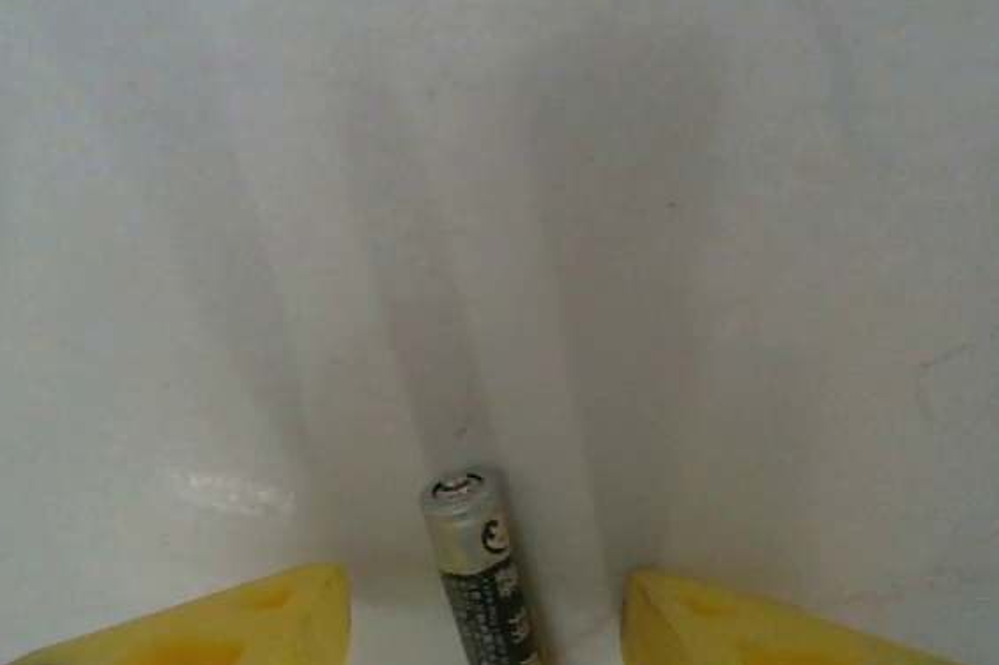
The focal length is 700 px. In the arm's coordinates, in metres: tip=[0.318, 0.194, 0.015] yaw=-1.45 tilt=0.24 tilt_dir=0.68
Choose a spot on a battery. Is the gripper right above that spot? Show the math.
Battery: pixel (490, 632)
Where the gripper would land: (487, 598)
Offset right in the image ≈ 0.001 m
Offset up in the image ≈ 0.001 m
Image right, in the arm's axes = (cos(yaw), sin(yaw)) = (cos(-1.45), sin(-1.45)) = (0.121, -0.993)
Image up, in the arm's axes = (-sin(yaw), cos(yaw)) = (0.993, 0.121)
Move = offset right × image right + offset up × image up = 0.001 × (0.121, -0.993) + 0.001 × (0.993, 0.121) = (0.001, -0.001) m
Target = tip + move = (0.318, 0.194) + (0.001, -0.001) = (0.319, 0.193) m
Distance to move = √(0.001² + (-0.001)²) = 0.001 m
Lined up (within 0.02 m)? 0.001 < 0.02, so yes
